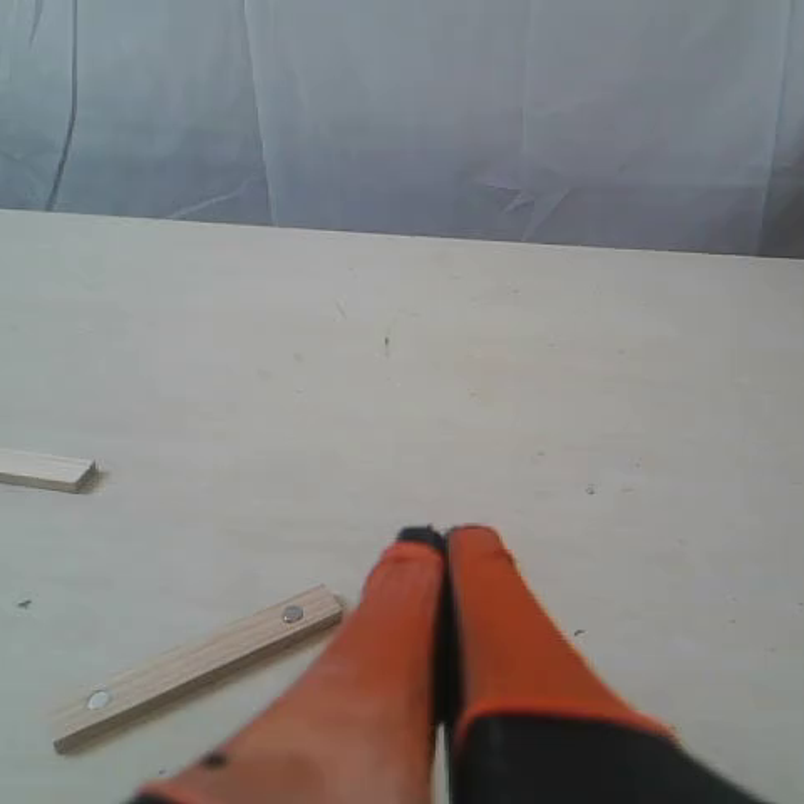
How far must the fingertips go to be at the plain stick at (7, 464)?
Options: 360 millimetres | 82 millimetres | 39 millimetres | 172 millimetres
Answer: 360 millimetres
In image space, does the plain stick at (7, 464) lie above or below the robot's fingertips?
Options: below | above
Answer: above
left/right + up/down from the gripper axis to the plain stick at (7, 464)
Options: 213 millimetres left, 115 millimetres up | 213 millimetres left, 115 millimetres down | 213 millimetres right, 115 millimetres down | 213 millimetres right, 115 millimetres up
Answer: 213 millimetres left, 115 millimetres down
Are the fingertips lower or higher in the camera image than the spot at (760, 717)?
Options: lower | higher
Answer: higher
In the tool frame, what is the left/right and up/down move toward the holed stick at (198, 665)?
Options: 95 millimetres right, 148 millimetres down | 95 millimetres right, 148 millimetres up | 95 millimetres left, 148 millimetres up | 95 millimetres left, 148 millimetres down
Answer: 95 millimetres left, 148 millimetres down
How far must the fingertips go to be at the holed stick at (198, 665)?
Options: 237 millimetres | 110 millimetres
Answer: 237 millimetres
